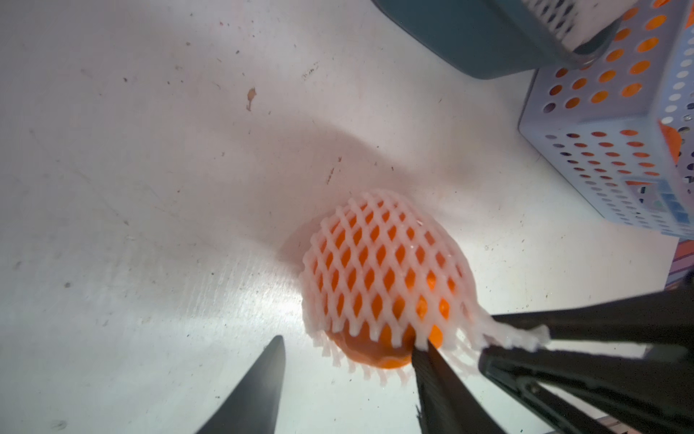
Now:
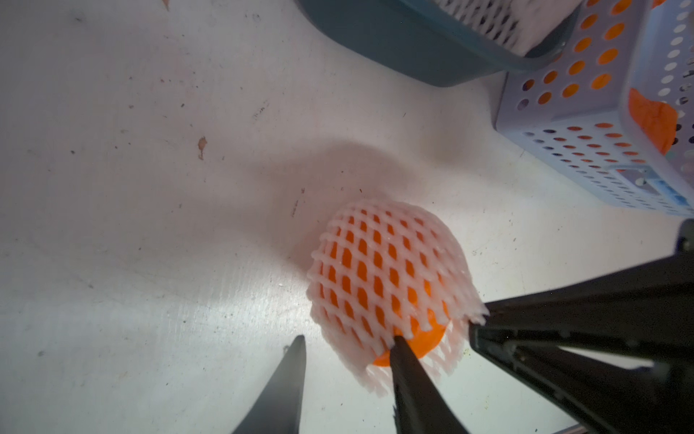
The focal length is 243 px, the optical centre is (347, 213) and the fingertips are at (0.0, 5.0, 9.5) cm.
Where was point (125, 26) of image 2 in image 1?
out of view
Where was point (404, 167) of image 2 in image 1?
[434, 152]
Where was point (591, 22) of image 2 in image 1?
[624, 35]
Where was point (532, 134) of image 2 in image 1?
[554, 137]
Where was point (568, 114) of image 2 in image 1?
[596, 118]
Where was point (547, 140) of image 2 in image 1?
[567, 145]
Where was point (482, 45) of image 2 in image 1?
[535, 29]
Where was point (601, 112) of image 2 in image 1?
[630, 118]
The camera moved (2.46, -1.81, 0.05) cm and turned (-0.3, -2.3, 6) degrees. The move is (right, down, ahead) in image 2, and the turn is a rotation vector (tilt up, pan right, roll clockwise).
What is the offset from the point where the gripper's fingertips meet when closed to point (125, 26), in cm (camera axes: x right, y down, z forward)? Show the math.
In image 1: out of view, so can't triangulate
Estimated depth ≈ 10.6 cm
Right of the camera ≈ -9.8 cm
Down from the camera ≈ -7.7 cm
From the fingertips = (right, down, depth) − fingertips = (-9.8, -7.7, 10.6) − (0.0, 5.0, 9.5) = (-9.8, -12.7, 1.1) cm
Between the fingers? no
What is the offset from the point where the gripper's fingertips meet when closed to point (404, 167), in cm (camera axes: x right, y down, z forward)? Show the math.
In image 1: (434, 152)
Lens distortion: small
Without the rotation = (434, 152) rotated by (0.3, 2.3, -6) degrees = (438, 140)
Parallax in x = 438 − 404 = 34 px
Pixels from centre = 438 − 347 = 91 px
Depth = (focal length × move right − pixels from centre × move ahead) / parallax = (243 × 2.46 − 91 × 0.05) / 34 = (597.78 − 4.55) / 34 = 593.23 / 34 = 17.4 cm
Right of the camera ≈ 4.1 cm
Down from the camera ≈ -3.1 cm
From the fingertips = (right, down, depth) − fingertips = (4.1, -3.1, 17.4) − (0.0, 5.0, 9.5) = (4.1, -8.1, 7.9) cm
Between the fingers? no
